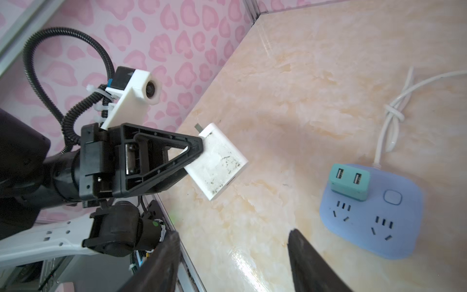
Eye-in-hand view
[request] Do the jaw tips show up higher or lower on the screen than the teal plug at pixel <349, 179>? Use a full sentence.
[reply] In the photo, the jaw tips appear lower than the teal plug at pixel <349, 179>.
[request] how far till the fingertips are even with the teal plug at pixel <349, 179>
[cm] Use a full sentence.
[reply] Along where the gripper points, the separation between its tips and the teal plug at pixel <349, 179> is 10 cm.
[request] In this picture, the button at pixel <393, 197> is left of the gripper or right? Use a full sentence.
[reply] Relative to the gripper, the button at pixel <393, 197> is on the right.
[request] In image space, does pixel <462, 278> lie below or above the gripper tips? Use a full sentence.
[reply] In the shot, pixel <462, 278> is below the gripper tips.
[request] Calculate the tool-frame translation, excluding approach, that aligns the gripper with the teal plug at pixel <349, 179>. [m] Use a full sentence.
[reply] The alignment correction needed for the teal plug at pixel <349, 179> in the gripper's own frame is 0.14 m to the right and 0.03 m down.
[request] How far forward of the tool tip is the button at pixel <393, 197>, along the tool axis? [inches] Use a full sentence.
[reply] Only counting the approach direction, the button at pixel <393, 197> is forward of the fingertip plane by 4 in.
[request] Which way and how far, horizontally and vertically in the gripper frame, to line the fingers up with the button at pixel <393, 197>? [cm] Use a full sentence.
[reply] In gripper coordinates, pointing the fingers straight at the button at pixel <393, 197> calls for a shift of 20 cm to the right and 6 cm down.
